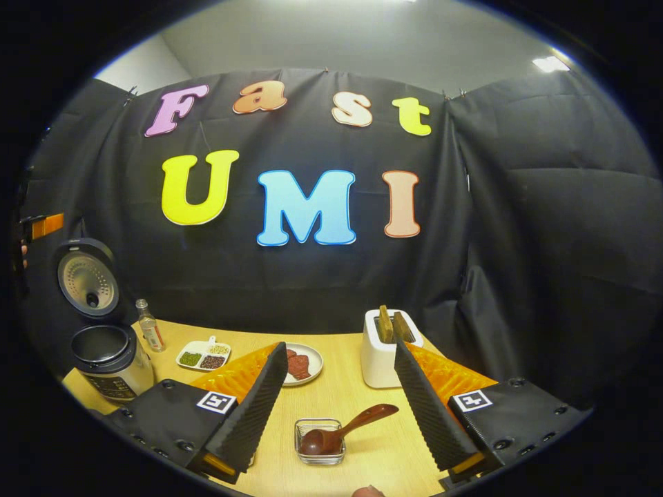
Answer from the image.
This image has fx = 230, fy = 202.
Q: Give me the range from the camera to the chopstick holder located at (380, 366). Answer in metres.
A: It's about 0.385 metres away.
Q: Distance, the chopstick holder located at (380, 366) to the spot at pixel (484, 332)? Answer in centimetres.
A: roughly 59.6 centimetres
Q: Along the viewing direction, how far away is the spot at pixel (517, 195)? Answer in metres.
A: Close to 0.596 metres.
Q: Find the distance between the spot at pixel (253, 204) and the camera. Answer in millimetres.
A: 710 millimetres, roughly.
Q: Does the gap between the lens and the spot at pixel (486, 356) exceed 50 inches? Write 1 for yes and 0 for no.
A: 0
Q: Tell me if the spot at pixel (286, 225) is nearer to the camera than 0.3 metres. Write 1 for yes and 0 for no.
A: 0
